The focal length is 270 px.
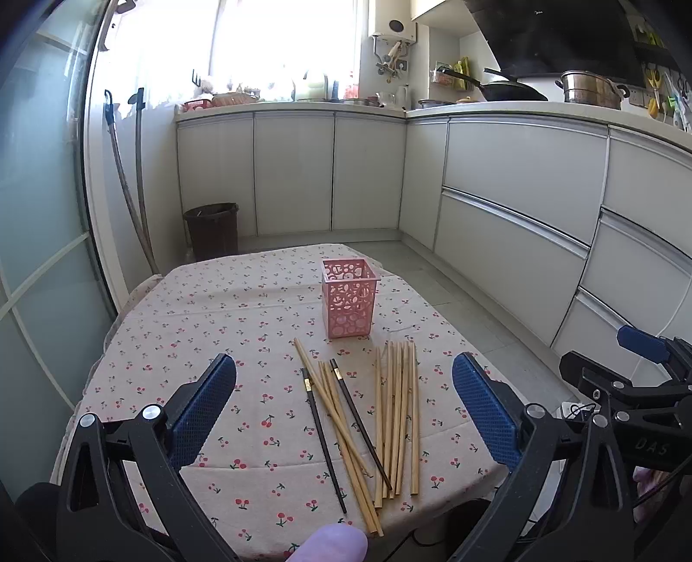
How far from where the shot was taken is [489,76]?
1.11 meters

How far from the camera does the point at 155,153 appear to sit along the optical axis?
0.78 meters

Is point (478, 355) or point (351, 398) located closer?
point (351, 398)

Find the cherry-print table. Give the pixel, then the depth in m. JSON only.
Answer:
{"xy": [194, 320], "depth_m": 0.425}

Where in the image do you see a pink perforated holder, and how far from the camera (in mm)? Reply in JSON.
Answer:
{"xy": [349, 303], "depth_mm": 383}

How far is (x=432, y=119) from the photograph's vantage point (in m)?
1.04

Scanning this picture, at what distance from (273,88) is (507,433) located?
6.730 ft

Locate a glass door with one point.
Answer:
(34,241)

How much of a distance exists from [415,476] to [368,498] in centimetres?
5.3

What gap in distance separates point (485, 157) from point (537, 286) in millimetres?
491

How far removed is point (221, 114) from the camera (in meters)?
1.00

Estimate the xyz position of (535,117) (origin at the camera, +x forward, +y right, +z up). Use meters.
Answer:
(0.532, 0.571, 0.496)

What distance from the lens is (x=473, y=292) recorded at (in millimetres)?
1027

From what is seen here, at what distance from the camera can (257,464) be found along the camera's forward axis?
0.22m

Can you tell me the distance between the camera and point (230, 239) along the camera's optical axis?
3.573ft

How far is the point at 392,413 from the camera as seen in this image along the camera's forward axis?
0.28 m

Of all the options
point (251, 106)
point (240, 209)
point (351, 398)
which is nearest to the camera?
point (351, 398)

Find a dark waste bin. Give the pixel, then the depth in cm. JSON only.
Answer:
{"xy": [212, 228], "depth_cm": 99.8}

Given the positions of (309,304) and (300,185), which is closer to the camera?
(309,304)

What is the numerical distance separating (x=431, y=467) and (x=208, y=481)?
23.1 centimetres

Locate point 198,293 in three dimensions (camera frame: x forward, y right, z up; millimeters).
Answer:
(497, -307, -23)
